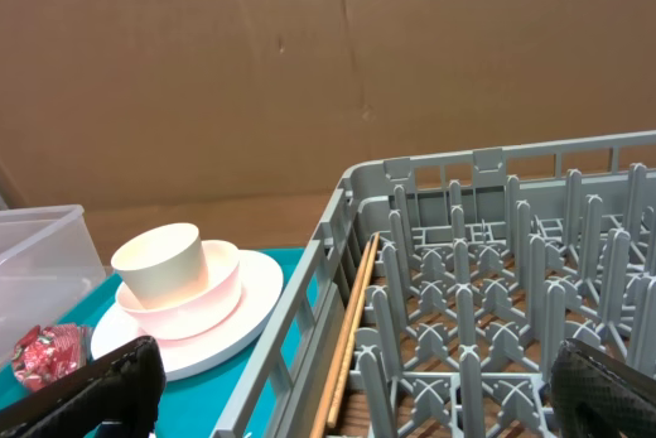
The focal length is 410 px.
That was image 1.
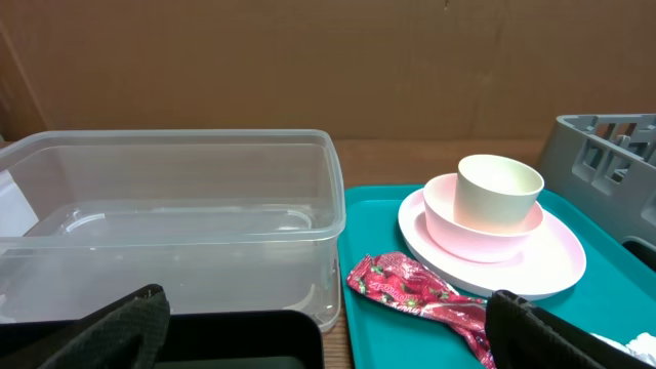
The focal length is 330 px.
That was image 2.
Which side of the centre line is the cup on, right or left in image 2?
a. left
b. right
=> b
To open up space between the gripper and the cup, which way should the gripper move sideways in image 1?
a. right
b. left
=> a
